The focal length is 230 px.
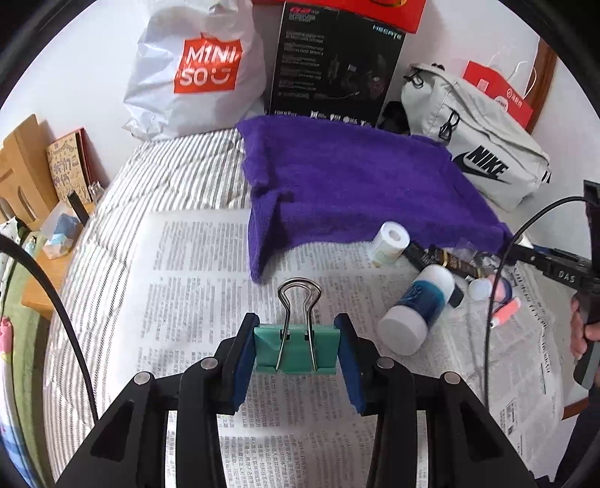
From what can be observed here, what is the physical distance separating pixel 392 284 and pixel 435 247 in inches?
3.01

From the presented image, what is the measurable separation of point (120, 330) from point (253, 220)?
0.134 metres

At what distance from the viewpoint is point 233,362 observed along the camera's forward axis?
0.254 ft

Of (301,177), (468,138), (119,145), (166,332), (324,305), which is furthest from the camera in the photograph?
(119,145)

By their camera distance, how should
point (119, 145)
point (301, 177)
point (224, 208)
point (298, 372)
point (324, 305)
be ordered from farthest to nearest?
point (119, 145), point (301, 177), point (224, 208), point (324, 305), point (298, 372)

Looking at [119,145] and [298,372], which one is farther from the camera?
[119,145]

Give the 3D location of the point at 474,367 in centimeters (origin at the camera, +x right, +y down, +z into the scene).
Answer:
(16.2, 9.7, 14.5)

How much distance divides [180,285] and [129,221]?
11.1cm

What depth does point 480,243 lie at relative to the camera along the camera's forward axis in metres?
0.227

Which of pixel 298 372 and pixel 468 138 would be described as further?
pixel 468 138

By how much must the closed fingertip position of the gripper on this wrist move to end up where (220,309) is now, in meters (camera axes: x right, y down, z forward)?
(-0.054, 0.000, 0.026)

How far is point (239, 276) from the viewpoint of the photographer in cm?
17.5

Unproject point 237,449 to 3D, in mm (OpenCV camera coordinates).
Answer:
(-35, 113, 101)

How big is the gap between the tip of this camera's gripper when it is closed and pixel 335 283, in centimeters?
6.4

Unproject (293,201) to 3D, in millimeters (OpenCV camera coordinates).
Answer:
(-3, -59, 223)

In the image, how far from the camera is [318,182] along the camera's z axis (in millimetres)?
248

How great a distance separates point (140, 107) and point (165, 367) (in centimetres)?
36.4

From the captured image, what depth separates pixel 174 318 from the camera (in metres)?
0.146

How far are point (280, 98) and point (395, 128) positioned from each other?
0.830 ft

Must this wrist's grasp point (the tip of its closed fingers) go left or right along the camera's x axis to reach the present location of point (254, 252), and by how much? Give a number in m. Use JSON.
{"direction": "left", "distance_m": 0.029}

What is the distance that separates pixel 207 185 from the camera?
0.237 m

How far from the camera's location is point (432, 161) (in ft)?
1.077

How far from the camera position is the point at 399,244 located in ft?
0.589

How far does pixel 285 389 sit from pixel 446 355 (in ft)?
0.447

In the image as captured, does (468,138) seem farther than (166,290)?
Yes

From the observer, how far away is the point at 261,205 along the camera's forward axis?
0.518ft

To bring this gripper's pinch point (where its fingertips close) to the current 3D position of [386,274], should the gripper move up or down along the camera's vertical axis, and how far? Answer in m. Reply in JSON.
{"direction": "up", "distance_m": 0.022}
